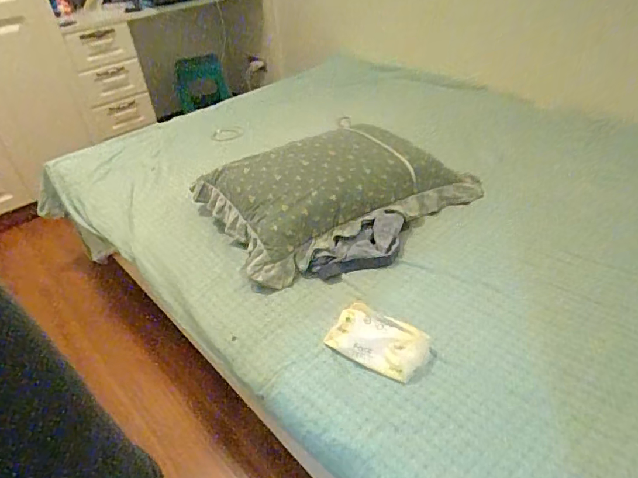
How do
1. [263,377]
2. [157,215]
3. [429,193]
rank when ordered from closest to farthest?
[263,377] → [429,193] → [157,215]

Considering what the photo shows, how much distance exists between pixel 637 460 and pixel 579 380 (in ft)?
0.482

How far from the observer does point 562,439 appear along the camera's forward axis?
691mm

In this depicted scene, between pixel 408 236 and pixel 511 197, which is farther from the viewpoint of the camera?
pixel 511 197

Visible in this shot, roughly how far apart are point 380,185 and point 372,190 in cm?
3.3

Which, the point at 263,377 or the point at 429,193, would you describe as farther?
the point at 429,193

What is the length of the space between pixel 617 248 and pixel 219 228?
971 millimetres

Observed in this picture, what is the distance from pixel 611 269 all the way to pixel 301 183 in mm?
720

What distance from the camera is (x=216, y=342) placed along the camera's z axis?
3.073 ft

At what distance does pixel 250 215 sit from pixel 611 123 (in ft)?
4.123

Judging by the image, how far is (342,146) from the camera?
1.210 m

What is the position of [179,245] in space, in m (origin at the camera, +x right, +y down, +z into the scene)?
(-0.389, 0.017, 1.249)

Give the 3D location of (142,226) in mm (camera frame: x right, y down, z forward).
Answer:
(-529, -37, 1345)

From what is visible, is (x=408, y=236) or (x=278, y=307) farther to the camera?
(x=408, y=236)

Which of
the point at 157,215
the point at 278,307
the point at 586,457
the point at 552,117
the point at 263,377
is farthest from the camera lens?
the point at 552,117

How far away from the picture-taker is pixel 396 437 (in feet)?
2.299

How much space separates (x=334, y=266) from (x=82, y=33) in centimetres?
170.0

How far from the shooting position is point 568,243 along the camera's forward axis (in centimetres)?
110.1

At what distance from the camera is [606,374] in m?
0.781

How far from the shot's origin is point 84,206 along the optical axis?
141.8 cm

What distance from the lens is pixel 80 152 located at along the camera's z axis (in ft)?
5.379

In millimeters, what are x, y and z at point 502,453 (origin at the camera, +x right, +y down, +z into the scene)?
(273, 319, 669)

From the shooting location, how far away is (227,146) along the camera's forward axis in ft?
5.788
